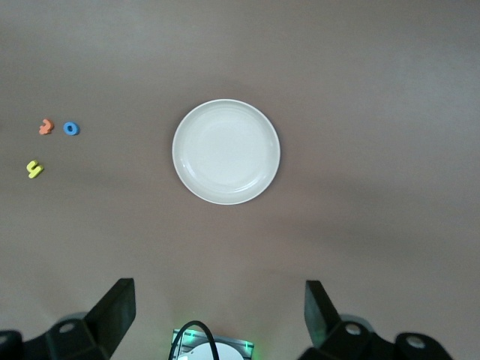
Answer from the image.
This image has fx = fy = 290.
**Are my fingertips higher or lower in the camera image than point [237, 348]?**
In the camera image, the fingertips appear higher than point [237, 348].

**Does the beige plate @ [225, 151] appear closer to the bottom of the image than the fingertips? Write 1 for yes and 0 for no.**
0.

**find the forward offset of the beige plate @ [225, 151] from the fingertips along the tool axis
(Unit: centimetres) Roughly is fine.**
Counting only the direction the gripper points, the beige plate @ [225, 151] is ahead of the jaw tips by 40 cm.

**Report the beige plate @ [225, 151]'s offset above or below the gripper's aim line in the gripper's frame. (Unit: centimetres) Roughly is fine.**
The up/down move of the end effector in its own frame that lines it up with the beige plate @ [225, 151] is 7 cm up.

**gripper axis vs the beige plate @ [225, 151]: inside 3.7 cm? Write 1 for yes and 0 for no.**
0

